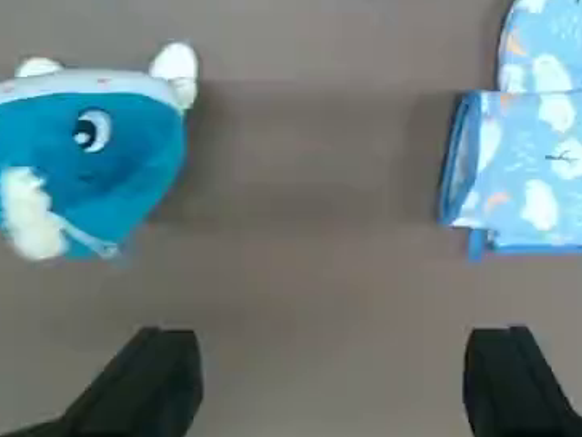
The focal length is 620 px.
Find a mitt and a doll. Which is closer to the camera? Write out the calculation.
Mitt: pixel (565, 132), depth ~ 56.4 cm
Doll: pixel (66, 156), depth ~ 33.8 cm
Comparison: 33.8 < 56.4
Closer to the camera: doll
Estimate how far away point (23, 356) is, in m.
0.546
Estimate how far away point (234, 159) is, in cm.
54.5
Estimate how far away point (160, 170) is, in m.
0.383
